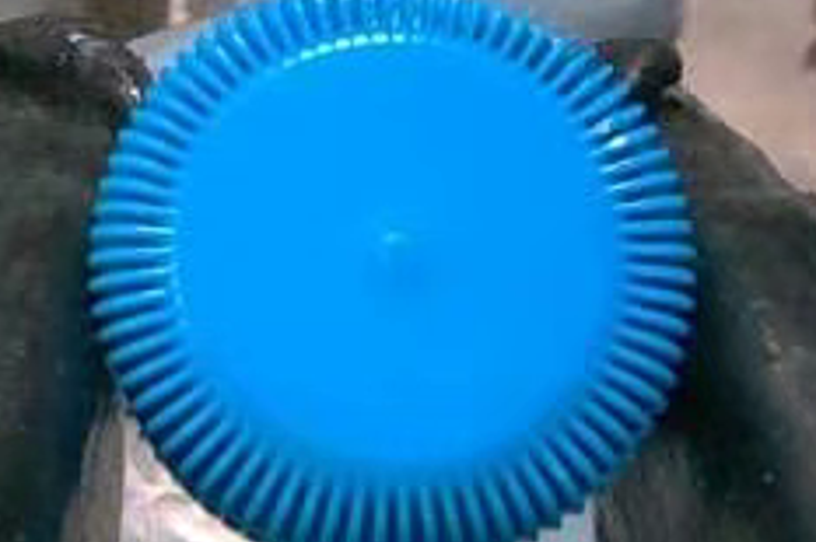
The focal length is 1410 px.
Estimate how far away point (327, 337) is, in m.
0.070
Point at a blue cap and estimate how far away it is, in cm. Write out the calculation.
Location: (393, 236)
Opposite edges: (92, 272), (691, 272)
Apparent span = 691 − 92 = 599 px
Actual span ≈ 3.0 cm
Depth = focal length × actual span / apparent span = 1410 × 3.0 / 599 = 7.1 cm
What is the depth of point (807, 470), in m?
0.062
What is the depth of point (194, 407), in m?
0.070
